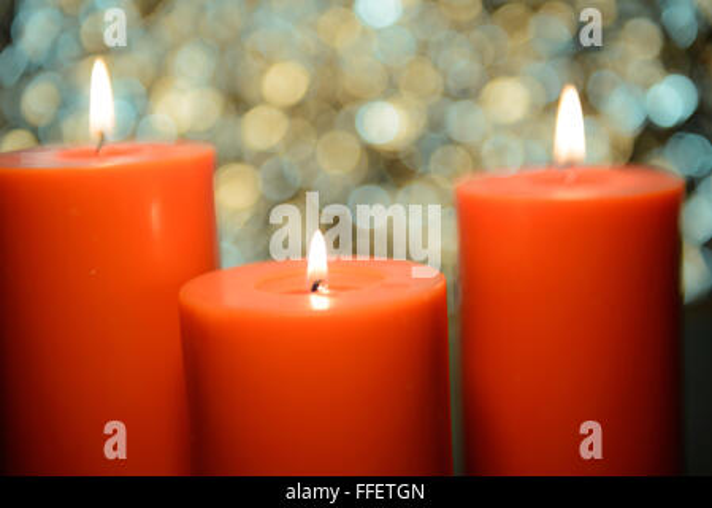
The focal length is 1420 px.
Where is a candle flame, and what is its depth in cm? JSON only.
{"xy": [100, 102], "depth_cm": 44.9}
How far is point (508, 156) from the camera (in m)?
0.556
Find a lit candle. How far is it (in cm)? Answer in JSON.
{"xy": [571, 316], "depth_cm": 38.4}
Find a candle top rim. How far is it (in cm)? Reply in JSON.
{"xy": [297, 294], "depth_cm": 39.5}
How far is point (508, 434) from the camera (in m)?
0.398
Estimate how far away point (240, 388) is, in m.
0.377
